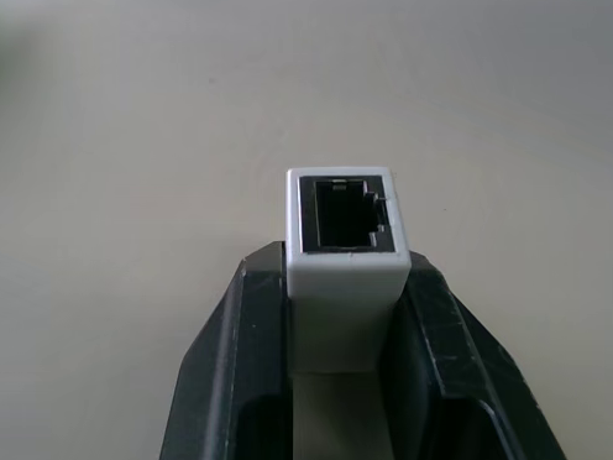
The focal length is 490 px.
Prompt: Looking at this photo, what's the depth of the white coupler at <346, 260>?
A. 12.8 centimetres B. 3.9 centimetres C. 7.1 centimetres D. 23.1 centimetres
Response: C

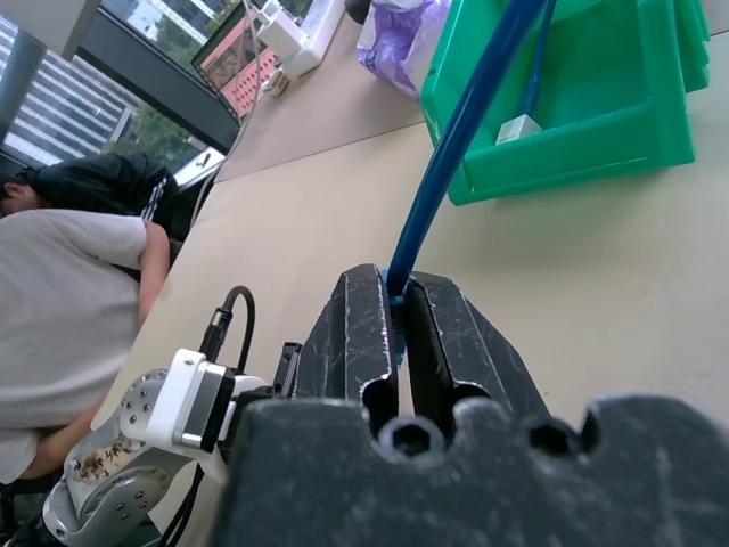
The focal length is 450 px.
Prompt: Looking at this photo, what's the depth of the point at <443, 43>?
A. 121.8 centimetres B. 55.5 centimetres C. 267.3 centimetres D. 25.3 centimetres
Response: D

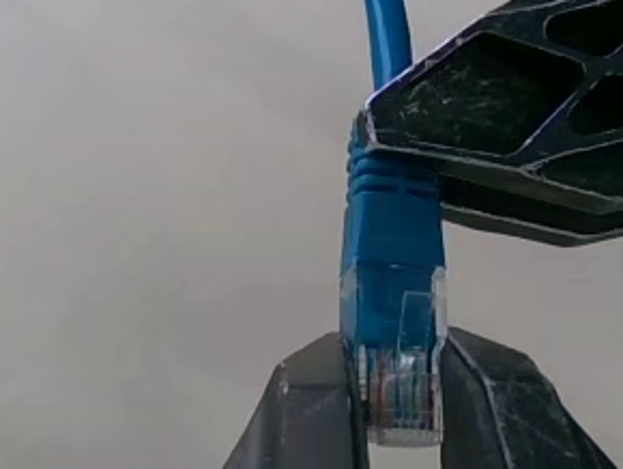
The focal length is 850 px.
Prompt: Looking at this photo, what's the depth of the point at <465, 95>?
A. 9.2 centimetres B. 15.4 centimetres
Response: A

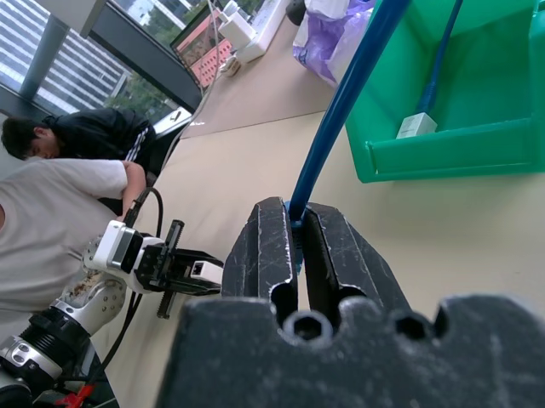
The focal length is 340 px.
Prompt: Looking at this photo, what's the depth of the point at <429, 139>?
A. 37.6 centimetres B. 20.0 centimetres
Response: B

